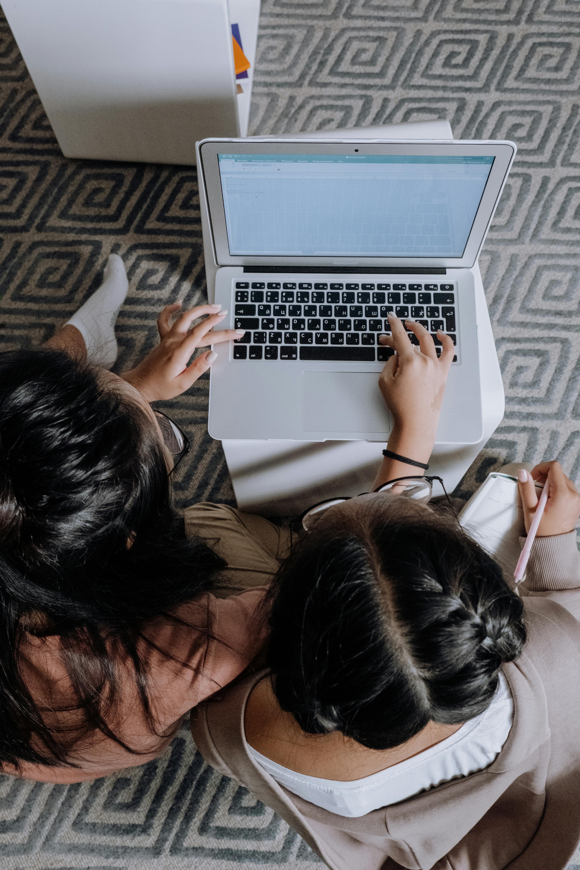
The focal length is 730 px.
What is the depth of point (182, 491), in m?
1.099
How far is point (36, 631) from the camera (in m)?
0.601
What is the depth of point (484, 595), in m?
0.530
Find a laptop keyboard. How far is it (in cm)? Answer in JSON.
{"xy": [334, 318], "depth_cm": 80.2}
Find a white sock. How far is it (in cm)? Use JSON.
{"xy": [102, 314], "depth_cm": 109.3}
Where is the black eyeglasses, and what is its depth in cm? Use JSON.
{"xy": [394, 485], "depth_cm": 73.0}
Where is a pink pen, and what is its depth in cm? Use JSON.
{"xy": [531, 534], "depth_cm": 80.4}
